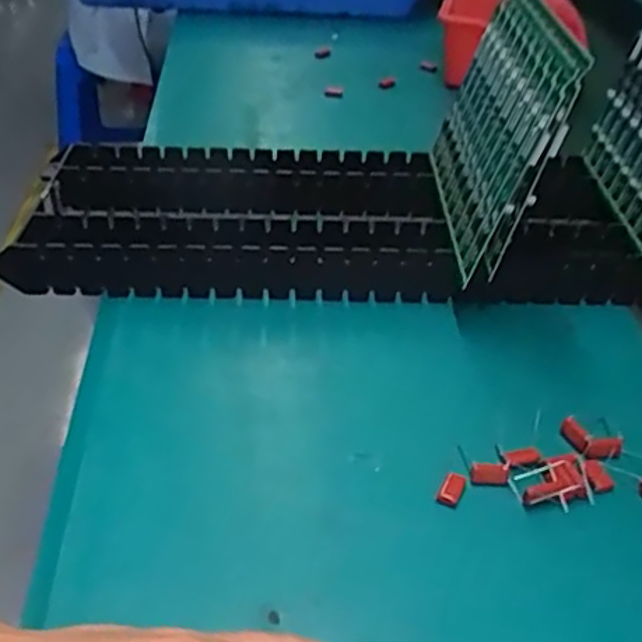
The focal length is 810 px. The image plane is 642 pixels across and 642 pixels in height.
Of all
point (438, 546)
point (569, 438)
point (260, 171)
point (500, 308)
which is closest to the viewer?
point (438, 546)

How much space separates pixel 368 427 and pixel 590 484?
0.10m

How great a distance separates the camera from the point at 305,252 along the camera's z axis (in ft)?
1.47

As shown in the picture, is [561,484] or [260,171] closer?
[561,484]

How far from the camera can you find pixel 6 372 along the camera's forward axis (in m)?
1.60

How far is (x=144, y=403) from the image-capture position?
1.260ft

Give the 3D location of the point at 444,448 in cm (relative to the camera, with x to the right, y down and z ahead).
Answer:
(5.5, 5.7, 36.1)

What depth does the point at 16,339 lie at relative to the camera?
1.60 meters

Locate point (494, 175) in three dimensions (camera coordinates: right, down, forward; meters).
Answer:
(0.091, -0.076, 0.428)

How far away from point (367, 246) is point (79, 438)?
0.19 m

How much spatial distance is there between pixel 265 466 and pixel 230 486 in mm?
19

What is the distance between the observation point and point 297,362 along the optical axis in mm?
413

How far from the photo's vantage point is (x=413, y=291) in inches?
18.13

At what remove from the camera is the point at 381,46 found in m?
0.85

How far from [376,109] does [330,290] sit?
0.34 meters

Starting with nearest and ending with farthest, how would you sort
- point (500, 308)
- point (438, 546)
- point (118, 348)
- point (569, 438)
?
1. point (438, 546)
2. point (569, 438)
3. point (118, 348)
4. point (500, 308)

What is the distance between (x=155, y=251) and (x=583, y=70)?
235 millimetres

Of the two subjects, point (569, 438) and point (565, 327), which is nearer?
point (569, 438)

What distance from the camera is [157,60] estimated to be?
1.54 metres

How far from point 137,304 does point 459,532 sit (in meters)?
0.23

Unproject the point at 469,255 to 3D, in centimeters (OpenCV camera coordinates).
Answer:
(7.8, -3.4, 42.6)

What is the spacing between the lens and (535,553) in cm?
32.4

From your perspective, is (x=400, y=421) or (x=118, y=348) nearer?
(x=400, y=421)
